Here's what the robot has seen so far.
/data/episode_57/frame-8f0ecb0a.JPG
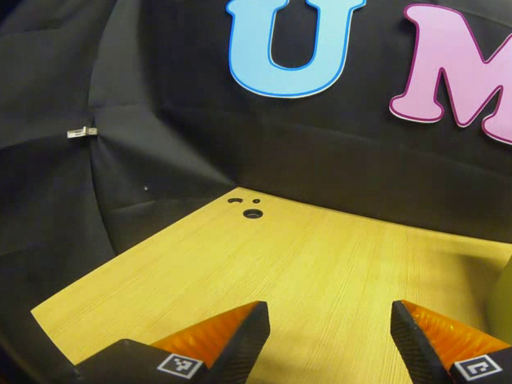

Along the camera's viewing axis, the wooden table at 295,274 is 46 centimetres out.
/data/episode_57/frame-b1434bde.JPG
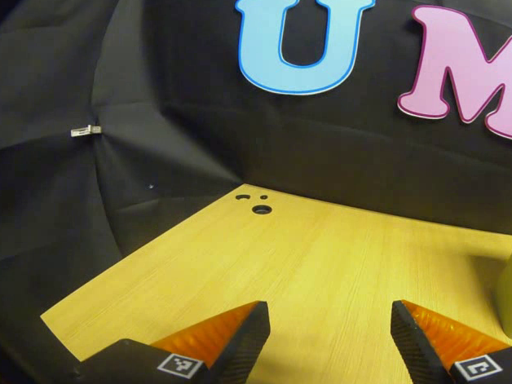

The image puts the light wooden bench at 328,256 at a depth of 50 centimetres.
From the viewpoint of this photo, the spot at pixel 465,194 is 49 centimetres away.
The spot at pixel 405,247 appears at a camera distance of 51 centimetres.
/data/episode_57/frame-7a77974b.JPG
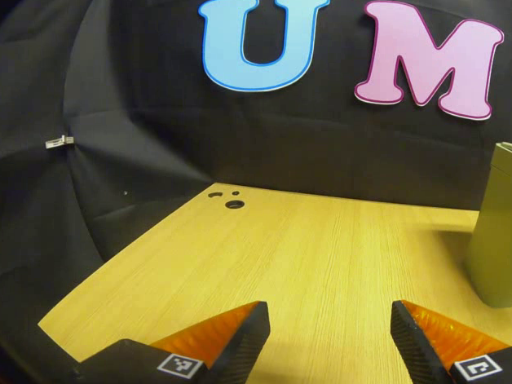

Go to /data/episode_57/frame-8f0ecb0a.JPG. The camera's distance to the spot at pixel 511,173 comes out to 37 centimetres.
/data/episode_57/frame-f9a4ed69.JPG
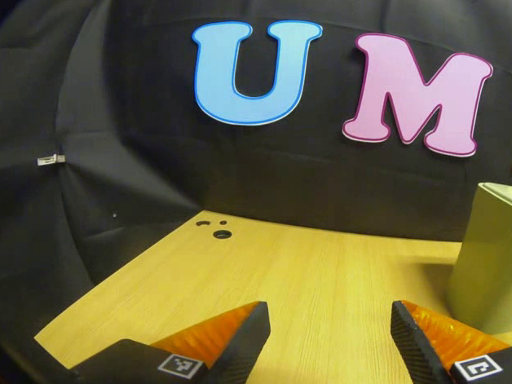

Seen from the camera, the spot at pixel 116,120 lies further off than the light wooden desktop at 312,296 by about 26 centimetres.
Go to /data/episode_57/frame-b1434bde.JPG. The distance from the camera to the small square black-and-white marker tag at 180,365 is 8 centimetres.
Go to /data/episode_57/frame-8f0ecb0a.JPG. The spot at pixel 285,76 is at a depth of 54 centimetres.
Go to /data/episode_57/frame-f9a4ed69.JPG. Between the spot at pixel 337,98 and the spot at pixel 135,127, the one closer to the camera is the spot at pixel 337,98.
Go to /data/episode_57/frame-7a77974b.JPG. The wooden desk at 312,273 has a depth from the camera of 44 centimetres.
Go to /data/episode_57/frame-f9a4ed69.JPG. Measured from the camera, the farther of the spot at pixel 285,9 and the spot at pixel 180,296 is the spot at pixel 285,9.
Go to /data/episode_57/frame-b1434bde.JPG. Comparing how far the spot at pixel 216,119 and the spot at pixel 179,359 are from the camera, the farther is the spot at pixel 216,119.
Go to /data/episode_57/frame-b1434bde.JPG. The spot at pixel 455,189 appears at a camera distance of 51 centimetres.
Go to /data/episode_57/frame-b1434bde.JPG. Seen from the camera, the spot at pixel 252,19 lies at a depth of 53 centimetres.
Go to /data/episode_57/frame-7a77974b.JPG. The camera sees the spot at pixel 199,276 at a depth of 44 centimetres.
